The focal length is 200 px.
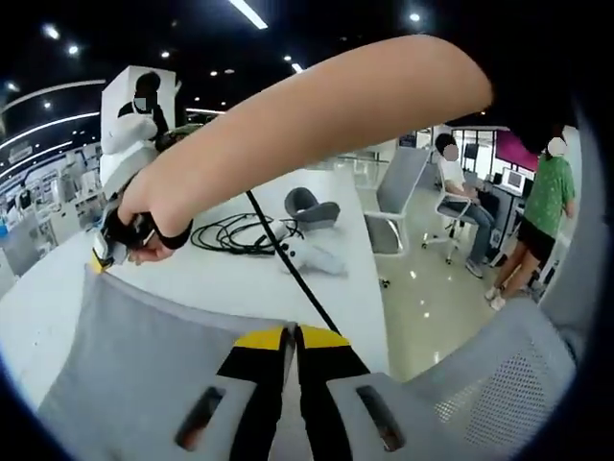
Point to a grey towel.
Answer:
(125,355)

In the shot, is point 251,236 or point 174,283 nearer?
point 174,283

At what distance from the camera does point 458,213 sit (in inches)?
62.34

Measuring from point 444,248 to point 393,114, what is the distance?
101.39 inches

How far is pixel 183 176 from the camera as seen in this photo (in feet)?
0.336

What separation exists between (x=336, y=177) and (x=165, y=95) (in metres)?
3.331

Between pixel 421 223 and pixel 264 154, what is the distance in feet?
10.289

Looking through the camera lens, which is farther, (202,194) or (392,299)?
(392,299)

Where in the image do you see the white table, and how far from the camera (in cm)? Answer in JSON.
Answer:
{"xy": [221, 279], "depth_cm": 35.0}

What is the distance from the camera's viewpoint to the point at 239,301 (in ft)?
0.988

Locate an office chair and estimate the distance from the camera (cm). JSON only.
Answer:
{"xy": [398, 197], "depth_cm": 97.4}

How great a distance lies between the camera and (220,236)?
1.632ft

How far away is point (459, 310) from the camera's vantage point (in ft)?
3.822

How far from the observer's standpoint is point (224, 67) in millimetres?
2748

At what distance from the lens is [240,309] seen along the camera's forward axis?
0.936 feet

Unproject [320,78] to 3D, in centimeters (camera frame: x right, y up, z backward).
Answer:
(1.0, 7.4, -7.5)

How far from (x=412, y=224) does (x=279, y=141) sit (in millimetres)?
3004

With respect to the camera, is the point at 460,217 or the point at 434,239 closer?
the point at 460,217

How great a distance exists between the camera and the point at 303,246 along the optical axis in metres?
0.366

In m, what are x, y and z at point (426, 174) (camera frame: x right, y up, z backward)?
(3.410, 1.603, -4.542)
